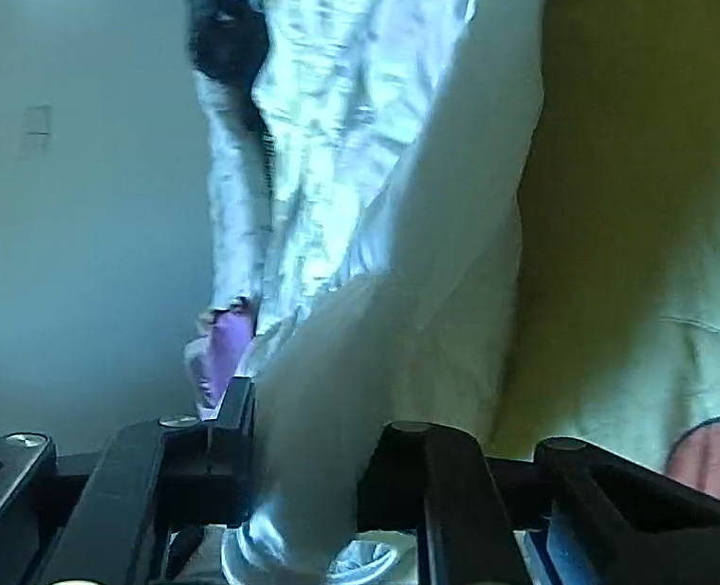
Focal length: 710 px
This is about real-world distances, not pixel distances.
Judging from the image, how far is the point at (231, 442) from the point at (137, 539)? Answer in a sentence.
The real-world distance between the point at (231, 442) and the point at (137, 539) is approximately 3.1 cm.
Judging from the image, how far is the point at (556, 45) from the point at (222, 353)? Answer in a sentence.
The real-world distance between the point at (556, 45) and the point at (222, 353) is approximately 108.3 cm.
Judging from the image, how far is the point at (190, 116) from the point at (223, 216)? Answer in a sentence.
The real-world distance between the point at (190, 116) and the point at (223, 216) is approximately 95.7 cm.
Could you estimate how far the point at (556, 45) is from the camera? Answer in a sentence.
The distance between the lens and the point at (556, 45) is 20.0 cm.
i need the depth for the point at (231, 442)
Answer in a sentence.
By my estimate, the point at (231, 442) is 9.7 cm from the camera.
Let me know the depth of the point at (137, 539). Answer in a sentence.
The camera is separated from the point at (137, 539) by 6.7 cm.
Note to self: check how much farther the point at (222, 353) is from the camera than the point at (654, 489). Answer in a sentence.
From the camera, the point at (222, 353) is more distant than the point at (654, 489) by 114.4 cm.
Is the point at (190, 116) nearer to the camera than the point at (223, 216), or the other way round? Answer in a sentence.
Of the point at (223, 216) and the point at (190, 116), the camera is closer to the point at (223, 216).
